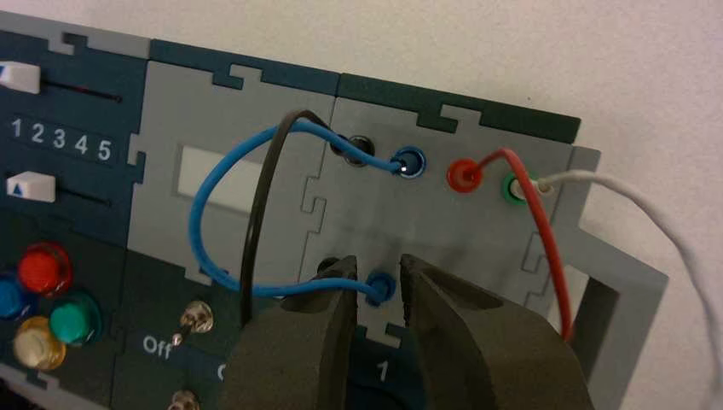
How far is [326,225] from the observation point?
0.167 meters

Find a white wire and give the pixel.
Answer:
(652, 210)

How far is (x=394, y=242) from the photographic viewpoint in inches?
6.33

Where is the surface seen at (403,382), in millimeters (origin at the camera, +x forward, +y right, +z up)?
(168, 21, -83)

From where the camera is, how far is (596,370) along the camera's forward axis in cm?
14.8

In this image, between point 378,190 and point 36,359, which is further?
point 36,359

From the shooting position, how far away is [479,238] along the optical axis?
0.499ft

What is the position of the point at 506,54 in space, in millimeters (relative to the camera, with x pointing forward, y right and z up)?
(170, 69, 70)

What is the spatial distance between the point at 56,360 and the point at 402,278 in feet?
0.720

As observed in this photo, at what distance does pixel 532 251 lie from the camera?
0.148 m

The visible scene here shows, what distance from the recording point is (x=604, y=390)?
14.9cm

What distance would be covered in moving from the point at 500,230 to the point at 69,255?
9.09 inches

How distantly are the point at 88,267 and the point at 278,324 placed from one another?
181mm

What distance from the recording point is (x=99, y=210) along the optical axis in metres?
0.196

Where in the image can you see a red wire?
(549,231)

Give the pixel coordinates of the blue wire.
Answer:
[198,214]

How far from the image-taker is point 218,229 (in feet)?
0.594

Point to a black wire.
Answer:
(257,222)

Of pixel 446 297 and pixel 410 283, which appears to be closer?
pixel 446 297

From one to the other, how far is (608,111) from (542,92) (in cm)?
3.0

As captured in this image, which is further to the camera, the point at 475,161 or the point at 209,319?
the point at 209,319
